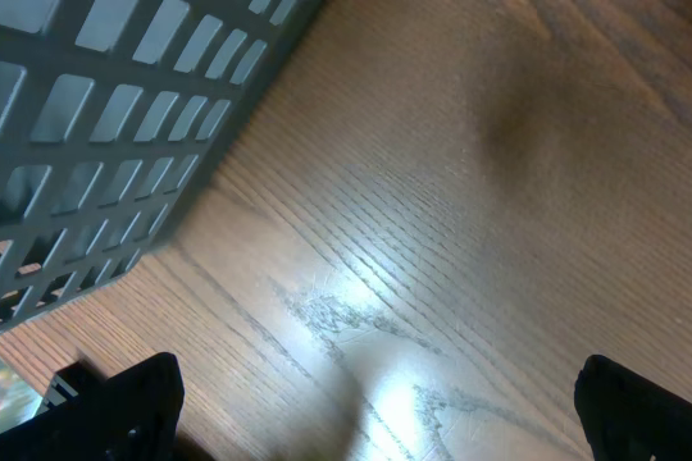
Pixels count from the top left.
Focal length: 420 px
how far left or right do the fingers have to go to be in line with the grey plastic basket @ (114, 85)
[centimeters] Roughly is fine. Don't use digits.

Left: nine centimetres

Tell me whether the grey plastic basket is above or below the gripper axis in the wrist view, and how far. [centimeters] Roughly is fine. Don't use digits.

Up: five centimetres

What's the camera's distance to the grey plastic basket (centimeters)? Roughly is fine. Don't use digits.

Fourteen centimetres

